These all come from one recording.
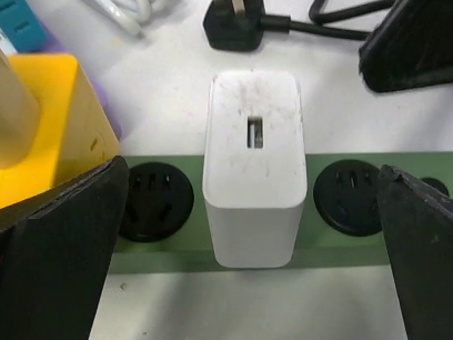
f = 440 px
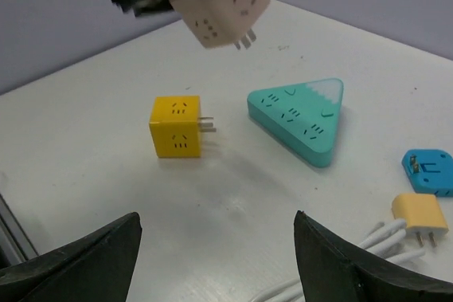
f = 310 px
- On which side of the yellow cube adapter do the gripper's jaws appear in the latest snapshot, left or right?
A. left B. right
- A
